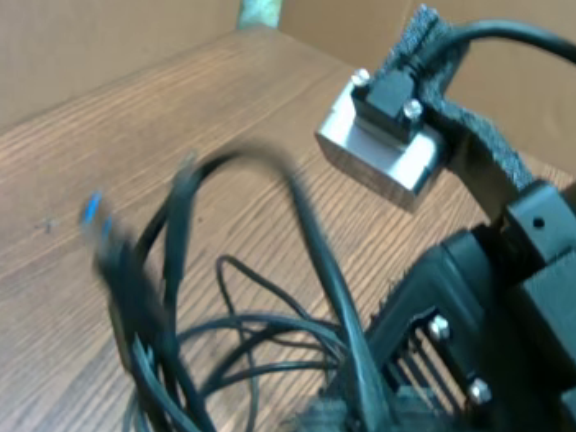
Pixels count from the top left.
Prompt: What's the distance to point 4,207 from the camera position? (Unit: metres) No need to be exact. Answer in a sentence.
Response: From where the picture was taken, point 4,207 is about 0.52 m away.

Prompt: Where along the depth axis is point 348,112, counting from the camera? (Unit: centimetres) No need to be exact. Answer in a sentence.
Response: From the viewpoint of this photo, point 348,112 is 17 cm away.

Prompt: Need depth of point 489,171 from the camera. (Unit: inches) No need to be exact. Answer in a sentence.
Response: Point 489,171 sits 6 in from the camera.

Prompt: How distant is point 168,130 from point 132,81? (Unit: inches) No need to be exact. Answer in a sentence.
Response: In the real scene, point 132,81 and point 168,130 are separated by 4 in, point to point.

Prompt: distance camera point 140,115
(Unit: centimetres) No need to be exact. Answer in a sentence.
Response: From the viewpoint of this photo, point 140,115 is 67 cm away.

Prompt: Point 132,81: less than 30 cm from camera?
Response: No

